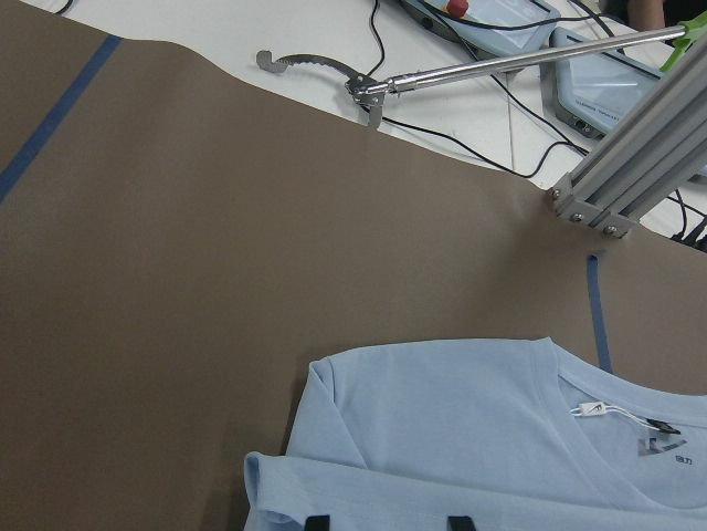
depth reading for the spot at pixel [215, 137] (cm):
35.7
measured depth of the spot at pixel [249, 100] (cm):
38.7
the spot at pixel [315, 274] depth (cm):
32.2
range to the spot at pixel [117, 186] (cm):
31.0
